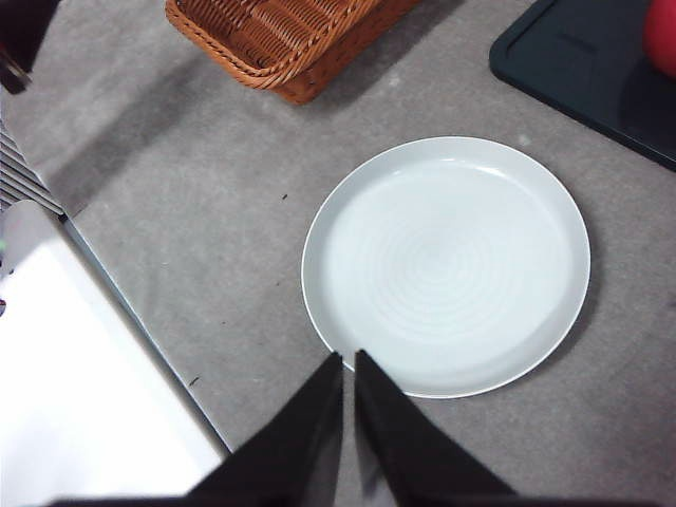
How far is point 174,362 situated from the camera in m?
0.358

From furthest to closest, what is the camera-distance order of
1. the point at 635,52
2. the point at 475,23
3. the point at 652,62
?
the point at 475,23 → the point at 635,52 → the point at 652,62

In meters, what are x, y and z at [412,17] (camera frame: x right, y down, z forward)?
(0.060, -0.214, 0.435)

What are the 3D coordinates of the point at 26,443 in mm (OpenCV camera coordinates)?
(-244, 146, 363)

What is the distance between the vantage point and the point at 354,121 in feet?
1.329

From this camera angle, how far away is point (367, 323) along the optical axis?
32.3 cm

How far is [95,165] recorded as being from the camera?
477mm

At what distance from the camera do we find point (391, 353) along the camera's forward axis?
309mm

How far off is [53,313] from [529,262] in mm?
386

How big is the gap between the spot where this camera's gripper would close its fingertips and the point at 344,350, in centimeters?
19.1

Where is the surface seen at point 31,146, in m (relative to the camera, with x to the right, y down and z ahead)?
(-0.343, -0.115, 0.520)

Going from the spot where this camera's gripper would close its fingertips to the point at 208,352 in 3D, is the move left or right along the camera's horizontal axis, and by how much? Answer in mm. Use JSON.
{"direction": "left", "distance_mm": 103}

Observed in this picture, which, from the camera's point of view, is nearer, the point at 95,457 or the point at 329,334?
the point at 329,334

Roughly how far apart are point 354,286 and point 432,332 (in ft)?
0.209

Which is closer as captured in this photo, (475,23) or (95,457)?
(95,457)

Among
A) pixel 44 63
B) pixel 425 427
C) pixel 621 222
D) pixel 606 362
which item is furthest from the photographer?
pixel 44 63

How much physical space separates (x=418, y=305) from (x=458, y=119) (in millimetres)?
156

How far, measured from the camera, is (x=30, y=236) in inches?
18.04

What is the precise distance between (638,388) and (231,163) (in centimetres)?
34.6

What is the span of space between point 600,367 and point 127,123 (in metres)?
0.471

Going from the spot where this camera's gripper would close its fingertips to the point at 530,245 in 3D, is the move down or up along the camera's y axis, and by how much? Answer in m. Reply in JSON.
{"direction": "up", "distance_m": 0.034}

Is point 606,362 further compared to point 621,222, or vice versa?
point 621,222

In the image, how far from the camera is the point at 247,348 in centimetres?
34.6

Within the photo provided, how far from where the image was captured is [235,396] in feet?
1.092

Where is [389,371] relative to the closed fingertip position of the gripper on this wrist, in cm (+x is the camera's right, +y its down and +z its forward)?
(2.6, 4.6, 18.0)

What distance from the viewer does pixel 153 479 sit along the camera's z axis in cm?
32.3
